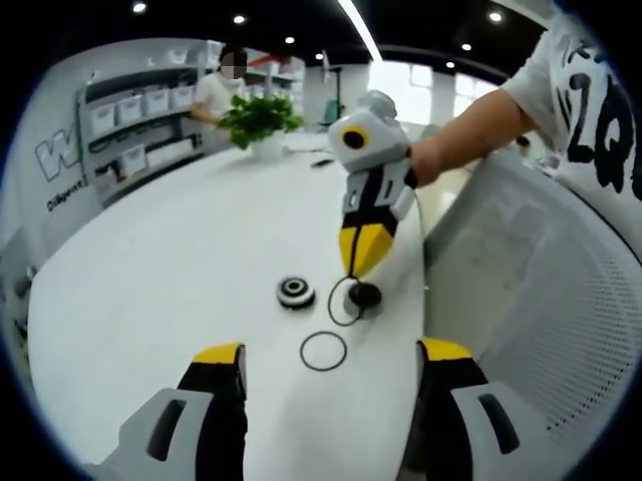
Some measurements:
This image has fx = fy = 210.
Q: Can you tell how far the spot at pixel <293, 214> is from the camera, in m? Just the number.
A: 0.408
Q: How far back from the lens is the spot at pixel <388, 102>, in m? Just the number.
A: 0.177
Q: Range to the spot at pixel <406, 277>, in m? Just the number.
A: 0.268
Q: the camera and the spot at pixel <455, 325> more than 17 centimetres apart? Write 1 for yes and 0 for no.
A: 1
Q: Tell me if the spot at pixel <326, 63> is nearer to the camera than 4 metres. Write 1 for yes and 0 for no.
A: 1
